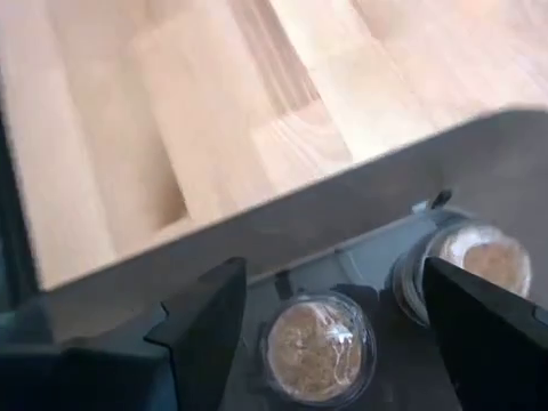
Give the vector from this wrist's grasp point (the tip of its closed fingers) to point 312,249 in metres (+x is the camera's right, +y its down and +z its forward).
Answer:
(0.002, 0.003, 0.078)

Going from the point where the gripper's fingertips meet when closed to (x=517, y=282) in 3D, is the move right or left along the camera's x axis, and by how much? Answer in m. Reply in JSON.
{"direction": "right", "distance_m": 0.057}

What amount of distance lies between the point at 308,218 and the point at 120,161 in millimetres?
117

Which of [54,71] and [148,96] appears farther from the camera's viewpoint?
[54,71]

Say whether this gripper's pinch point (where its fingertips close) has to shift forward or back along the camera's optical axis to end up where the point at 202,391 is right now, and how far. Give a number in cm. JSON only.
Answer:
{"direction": "back", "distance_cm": 3.7}

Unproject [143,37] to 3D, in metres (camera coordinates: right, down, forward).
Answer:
(-0.086, -0.111, 0.248)

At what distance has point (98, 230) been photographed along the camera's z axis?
0.212 m

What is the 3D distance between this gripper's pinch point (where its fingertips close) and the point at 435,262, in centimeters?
2.8

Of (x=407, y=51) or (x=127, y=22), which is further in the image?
(x=127, y=22)

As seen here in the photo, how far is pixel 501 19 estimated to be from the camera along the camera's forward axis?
0.204m

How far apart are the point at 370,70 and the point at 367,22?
0.034m

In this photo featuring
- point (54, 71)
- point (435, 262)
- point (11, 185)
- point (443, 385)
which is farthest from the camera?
point (54, 71)

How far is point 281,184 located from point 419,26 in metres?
0.126

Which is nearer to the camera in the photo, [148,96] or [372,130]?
[372,130]

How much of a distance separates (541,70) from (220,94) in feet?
0.593

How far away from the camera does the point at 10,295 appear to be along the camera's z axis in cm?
21.1

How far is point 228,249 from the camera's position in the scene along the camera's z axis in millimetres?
194

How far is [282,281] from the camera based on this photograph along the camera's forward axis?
0.603 ft

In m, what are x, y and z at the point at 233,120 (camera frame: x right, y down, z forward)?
(-0.023, -0.049, 0.217)

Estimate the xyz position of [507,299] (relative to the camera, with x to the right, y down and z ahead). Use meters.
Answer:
(0.049, 0.020, 0.073)

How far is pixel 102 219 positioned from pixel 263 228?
0.305 ft

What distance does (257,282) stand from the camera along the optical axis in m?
0.186

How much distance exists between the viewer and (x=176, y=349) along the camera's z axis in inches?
2.32

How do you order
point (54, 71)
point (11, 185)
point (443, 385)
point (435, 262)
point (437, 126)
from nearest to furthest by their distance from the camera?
1. point (435, 262)
2. point (443, 385)
3. point (437, 126)
4. point (11, 185)
5. point (54, 71)

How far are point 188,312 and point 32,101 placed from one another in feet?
0.799

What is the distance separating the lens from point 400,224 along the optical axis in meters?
0.181

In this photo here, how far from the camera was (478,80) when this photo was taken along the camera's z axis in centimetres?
19.6
